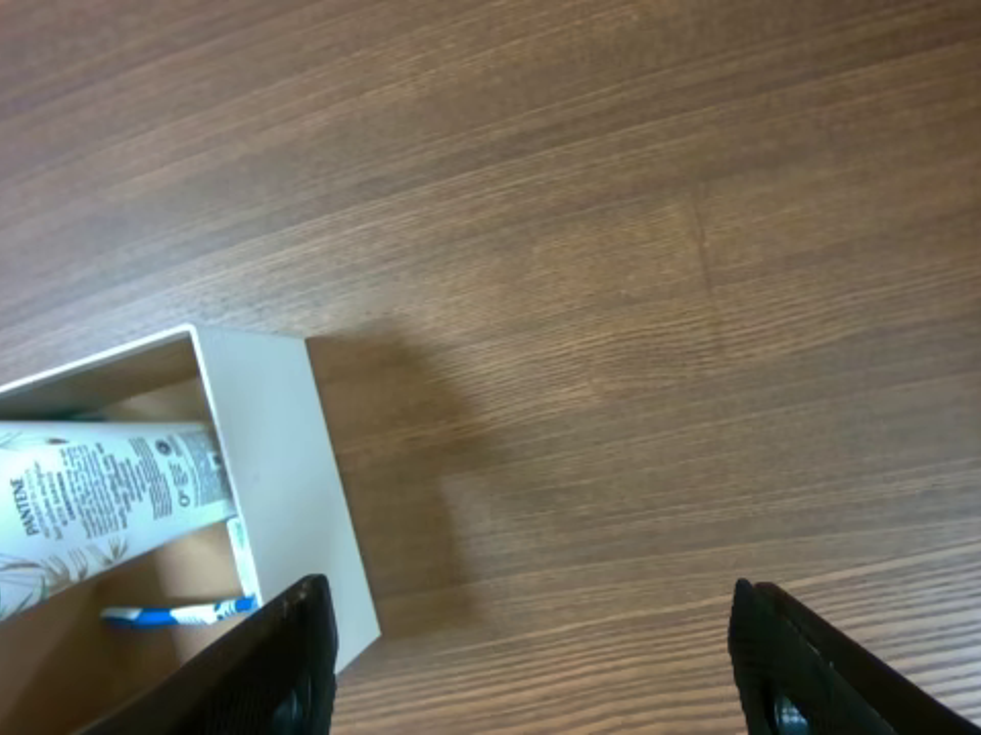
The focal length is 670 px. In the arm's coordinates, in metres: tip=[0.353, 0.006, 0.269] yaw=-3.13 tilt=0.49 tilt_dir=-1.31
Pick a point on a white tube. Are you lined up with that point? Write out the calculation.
White tube: pixel (39, 501)
Where the gripper would land: (616, 449)
Offset right in the picture ≈ -0.203 m
Offset up in the picture ≈ -0.010 m
Picture right, in the arm's axes = (cos(yaw), sin(yaw)) = (cos(-3.13), sin(-3.13)) = (-1.000, -0.012)
Picture up, in the arm's axes = (-sin(yaw), cos(yaw)) = (0.012, -1.000)
Move = offset right · picture right + offset up · picture up = -0.203 · (-1.000, -0.012) + (-0.010) · (0.012, -1.000) = (0.203, 0.012) m
Goal = tip + move = (0.353, 0.006) + (0.203, 0.012) = (0.556, 0.018) m
Distance to move = √(0.203² + 0.012²) = 0.203 m
Lined up (within 0.02 m)? 0.203 ≥ 0.02, so no
